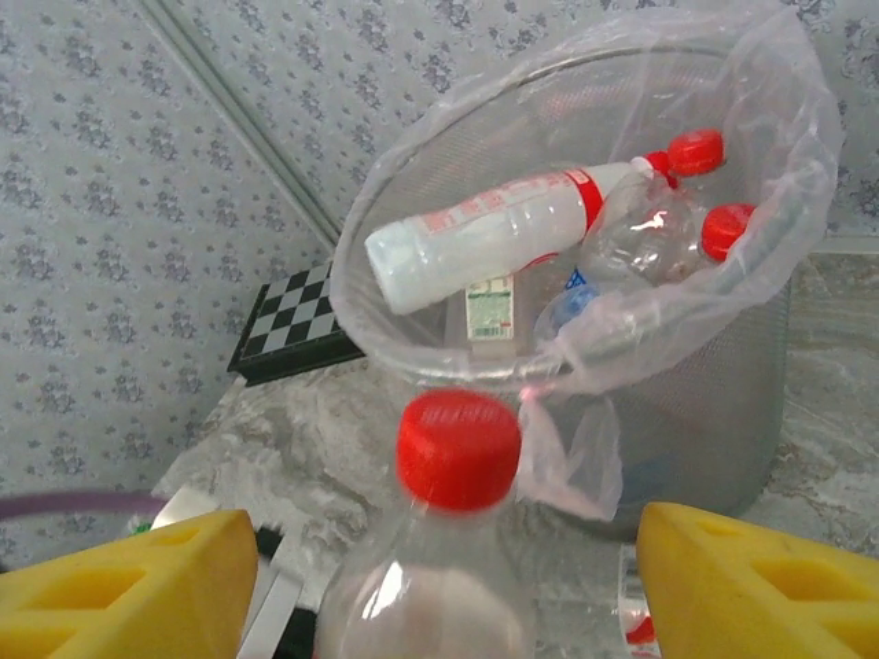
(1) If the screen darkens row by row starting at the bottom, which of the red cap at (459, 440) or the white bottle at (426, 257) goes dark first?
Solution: the red cap
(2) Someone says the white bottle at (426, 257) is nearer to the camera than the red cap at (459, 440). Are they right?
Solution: no
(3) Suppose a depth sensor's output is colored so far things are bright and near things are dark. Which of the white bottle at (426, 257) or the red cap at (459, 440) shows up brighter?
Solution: the white bottle
